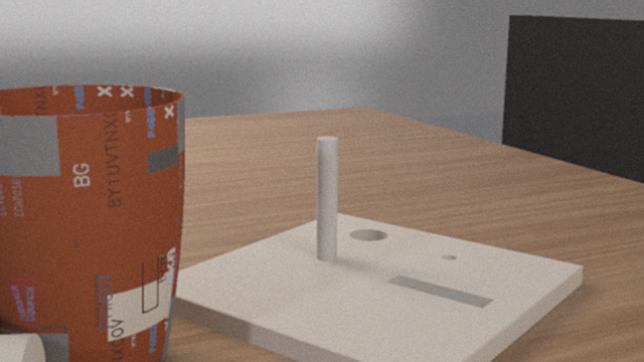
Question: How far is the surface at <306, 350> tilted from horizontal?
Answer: 90°

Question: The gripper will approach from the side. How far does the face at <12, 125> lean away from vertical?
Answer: 1°

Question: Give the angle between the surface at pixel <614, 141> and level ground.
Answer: 90°

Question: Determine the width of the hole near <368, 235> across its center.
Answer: 0.8 inches

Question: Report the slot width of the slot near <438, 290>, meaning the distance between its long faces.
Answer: 0.5 inches

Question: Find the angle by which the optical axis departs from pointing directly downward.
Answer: 76°

